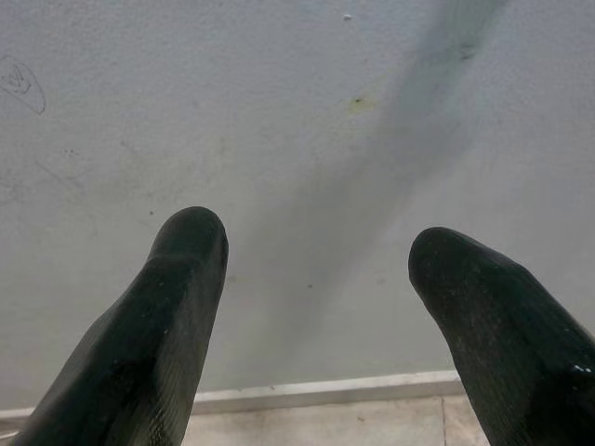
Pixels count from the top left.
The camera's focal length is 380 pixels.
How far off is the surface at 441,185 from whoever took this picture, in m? 0.34 m
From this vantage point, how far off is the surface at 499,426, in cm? 7 cm
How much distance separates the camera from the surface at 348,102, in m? 0.28 m
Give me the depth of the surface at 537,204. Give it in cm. 37 cm
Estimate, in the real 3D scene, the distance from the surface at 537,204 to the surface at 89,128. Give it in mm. 409 mm
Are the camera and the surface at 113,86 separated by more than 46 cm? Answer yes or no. no
